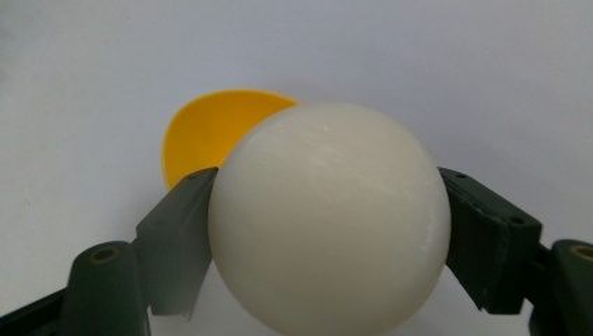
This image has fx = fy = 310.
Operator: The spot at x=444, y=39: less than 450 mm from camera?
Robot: yes
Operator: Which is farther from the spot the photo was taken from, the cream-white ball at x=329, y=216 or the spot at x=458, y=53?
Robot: spot at x=458, y=53
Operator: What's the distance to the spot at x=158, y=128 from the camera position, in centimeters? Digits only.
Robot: 21
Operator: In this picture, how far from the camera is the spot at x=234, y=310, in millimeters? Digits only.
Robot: 168
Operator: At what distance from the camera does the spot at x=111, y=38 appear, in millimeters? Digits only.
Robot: 241
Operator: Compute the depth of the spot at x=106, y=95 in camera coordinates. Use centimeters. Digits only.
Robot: 22
